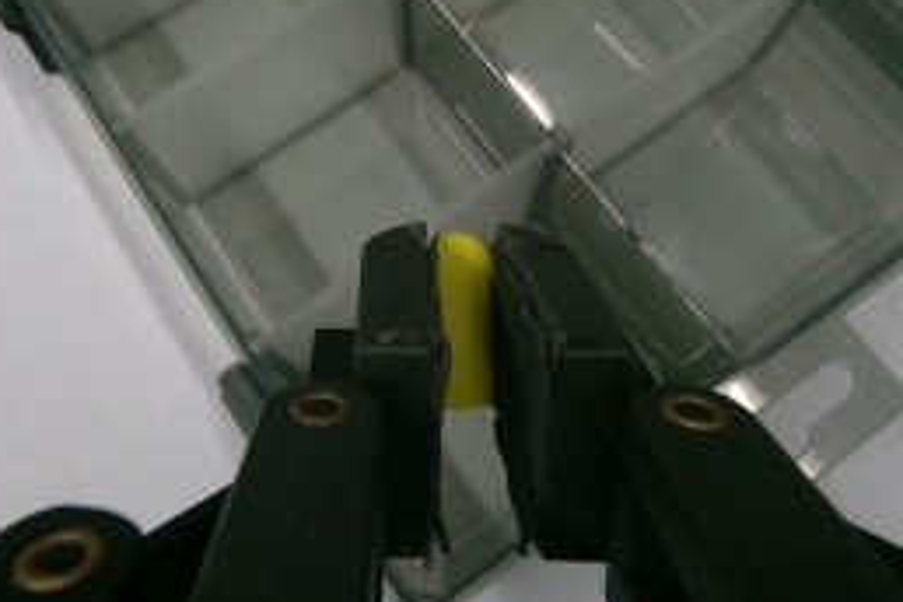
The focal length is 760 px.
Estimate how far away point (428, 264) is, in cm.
9.3
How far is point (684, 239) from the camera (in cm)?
16.6
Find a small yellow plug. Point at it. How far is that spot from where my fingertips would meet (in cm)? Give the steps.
Where the fingertips would meet: at (444, 275), depth ≈ 11.2 cm
Small yellow plug: at (463, 320), depth ≈ 9.4 cm
Ahead = object depth - fingertip depth = 9.4 - 11.2 = -1.8 cm
Right of the fingertips ≈ 0.1 cm
Down from the fingertips ≈ 0.5 cm
Total distance = √(ahead² + right² + down²) = √((-1.8)² + 0.1² + 0.5²) = 1.9 cm
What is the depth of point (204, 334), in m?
0.17
